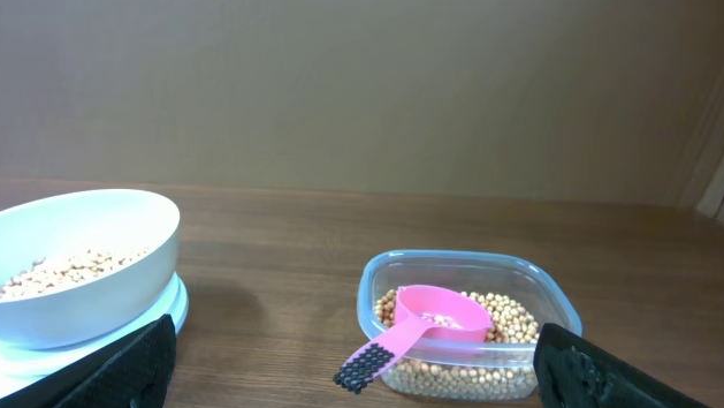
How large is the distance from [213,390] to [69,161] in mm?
556

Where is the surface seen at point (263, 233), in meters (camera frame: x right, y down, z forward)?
(-0.134, 0.040, 0.502)

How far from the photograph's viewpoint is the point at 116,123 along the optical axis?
59.6 centimetres

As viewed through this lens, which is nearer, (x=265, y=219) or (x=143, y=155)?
(x=265, y=219)

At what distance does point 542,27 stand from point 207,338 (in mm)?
571

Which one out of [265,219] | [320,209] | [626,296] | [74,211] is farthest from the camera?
[320,209]

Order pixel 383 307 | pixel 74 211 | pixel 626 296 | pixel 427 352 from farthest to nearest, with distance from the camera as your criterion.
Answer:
pixel 626 296, pixel 74 211, pixel 383 307, pixel 427 352

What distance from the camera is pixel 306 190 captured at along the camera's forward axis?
24.96 inches

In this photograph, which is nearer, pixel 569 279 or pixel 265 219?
pixel 569 279

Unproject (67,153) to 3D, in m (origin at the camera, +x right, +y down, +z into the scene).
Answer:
(-0.500, -0.085, 0.620)

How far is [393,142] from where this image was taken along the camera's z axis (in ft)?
1.967

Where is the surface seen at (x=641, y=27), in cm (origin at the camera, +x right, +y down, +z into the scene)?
(39.0, -24.7, 52.1)

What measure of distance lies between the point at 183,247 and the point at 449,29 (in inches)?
18.30

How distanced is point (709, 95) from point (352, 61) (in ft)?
1.747

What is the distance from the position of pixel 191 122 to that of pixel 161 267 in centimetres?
36.6

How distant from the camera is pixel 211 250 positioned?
0.460 meters

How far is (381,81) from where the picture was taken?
559 millimetres

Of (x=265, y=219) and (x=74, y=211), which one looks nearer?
(x=74, y=211)

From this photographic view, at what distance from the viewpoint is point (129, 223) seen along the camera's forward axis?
1.212 feet

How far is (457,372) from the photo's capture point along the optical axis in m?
0.260

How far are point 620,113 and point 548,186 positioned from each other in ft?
0.486

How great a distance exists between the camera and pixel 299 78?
22.04 inches

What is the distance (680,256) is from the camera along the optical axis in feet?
1.615
